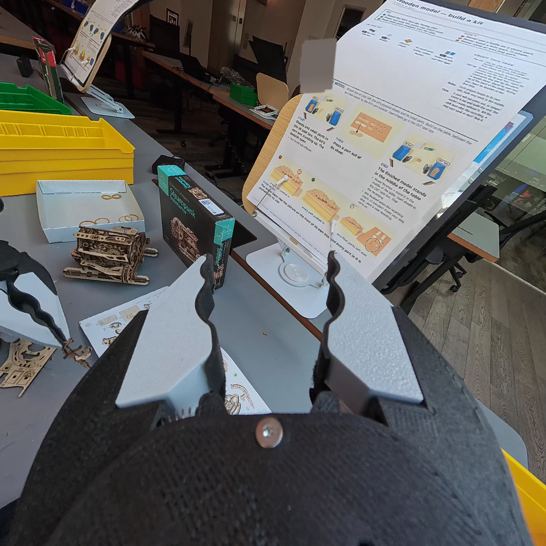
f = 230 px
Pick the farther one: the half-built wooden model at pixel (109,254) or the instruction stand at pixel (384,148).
half-built wooden model
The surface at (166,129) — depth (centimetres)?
311.0
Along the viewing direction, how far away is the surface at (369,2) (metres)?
3.309
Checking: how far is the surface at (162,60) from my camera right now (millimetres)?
2314
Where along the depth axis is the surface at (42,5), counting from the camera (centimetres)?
335.9
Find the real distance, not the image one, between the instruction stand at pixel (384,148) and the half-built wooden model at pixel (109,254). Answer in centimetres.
47.1
